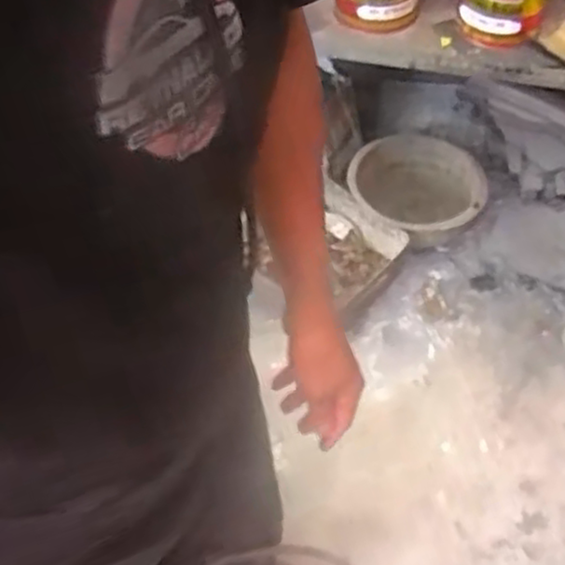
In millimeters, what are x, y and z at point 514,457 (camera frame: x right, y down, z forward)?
(453, 342, 1345)

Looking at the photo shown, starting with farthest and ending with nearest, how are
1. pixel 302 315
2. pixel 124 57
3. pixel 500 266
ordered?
pixel 500 266 → pixel 302 315 → pixel 124 57

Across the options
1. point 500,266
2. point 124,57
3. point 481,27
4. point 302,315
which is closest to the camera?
point 124,57

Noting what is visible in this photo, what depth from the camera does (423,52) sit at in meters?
1.26

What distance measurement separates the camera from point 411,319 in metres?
1.50

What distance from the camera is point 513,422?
1392 mm

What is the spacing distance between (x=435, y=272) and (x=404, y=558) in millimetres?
608

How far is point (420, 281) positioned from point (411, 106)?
0.48m

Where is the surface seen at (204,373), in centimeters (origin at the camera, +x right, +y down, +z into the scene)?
(-4.0, 4.8, 38.4)

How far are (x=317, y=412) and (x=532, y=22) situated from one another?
3.012 ft

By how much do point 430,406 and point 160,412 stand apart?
1.10 meters

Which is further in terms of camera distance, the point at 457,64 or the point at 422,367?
the point at 422,367

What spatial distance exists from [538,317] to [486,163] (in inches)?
15.81

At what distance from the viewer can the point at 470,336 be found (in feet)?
4.87

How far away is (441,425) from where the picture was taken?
138.3cm

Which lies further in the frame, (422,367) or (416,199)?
(416,199)

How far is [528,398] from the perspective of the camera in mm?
1417

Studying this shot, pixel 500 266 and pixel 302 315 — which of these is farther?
pixel 500 266

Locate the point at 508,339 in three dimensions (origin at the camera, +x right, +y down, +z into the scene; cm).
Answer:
(48.5, 12.3, 148.4)

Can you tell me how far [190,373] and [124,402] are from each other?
0.04 meters

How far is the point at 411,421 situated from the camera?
1.39 metres

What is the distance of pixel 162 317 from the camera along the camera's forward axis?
0.36 meters

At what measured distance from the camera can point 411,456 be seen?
1.36 m
